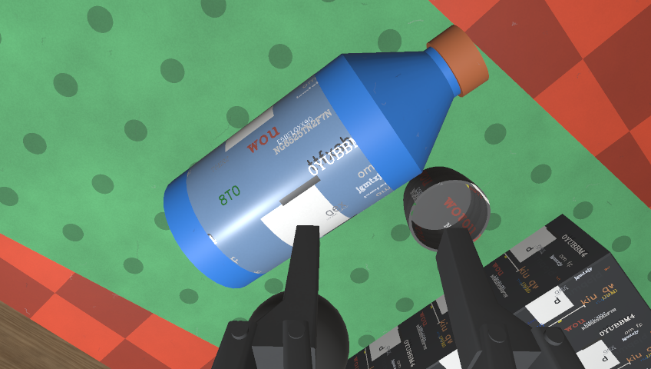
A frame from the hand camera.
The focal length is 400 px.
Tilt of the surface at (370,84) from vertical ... 39 deg
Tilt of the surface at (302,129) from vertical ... 48 deg
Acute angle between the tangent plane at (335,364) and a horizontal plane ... 49 deg
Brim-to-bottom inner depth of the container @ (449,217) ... 2 centimetres
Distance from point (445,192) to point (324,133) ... 11 centimetres
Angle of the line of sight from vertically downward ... 23 deg
